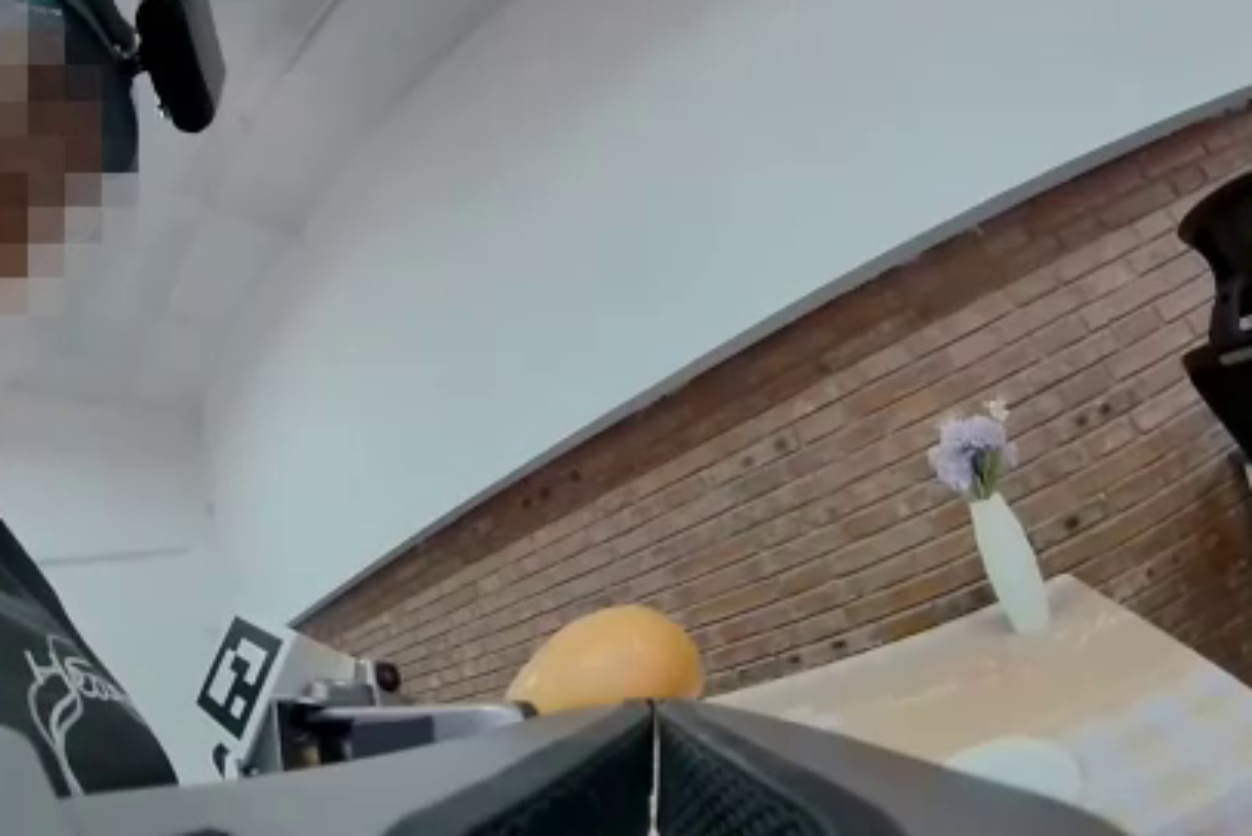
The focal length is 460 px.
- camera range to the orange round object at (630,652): 0.19 meters
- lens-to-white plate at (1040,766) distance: 0.31 meters
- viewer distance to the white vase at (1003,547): 0.58 meters
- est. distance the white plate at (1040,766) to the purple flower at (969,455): 0.41 meters
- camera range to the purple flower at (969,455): 0.58 meters
